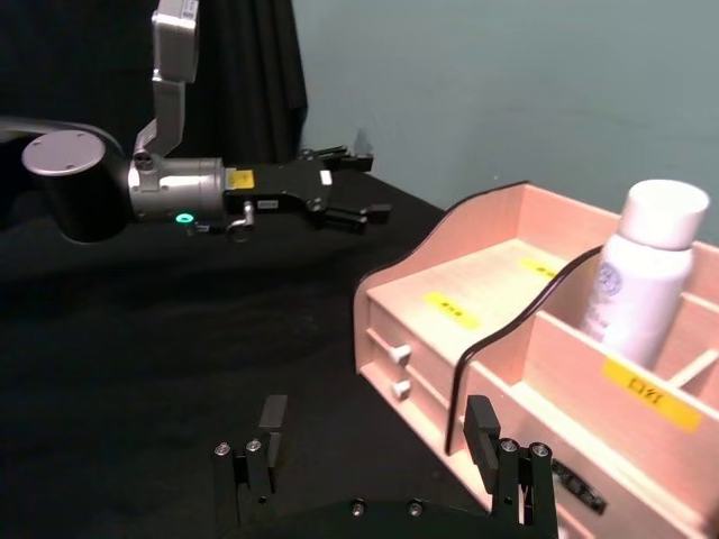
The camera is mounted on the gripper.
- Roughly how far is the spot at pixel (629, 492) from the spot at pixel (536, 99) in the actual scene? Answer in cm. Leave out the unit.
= 45.3
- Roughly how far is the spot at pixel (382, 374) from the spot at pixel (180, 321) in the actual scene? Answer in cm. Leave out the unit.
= 22.2
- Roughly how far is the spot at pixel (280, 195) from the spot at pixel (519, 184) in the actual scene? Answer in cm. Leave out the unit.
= 21.5
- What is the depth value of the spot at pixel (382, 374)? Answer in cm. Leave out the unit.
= 37.5
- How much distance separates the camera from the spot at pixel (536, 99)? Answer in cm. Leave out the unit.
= 51.9
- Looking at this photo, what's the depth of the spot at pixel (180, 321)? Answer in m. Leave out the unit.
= 0.456
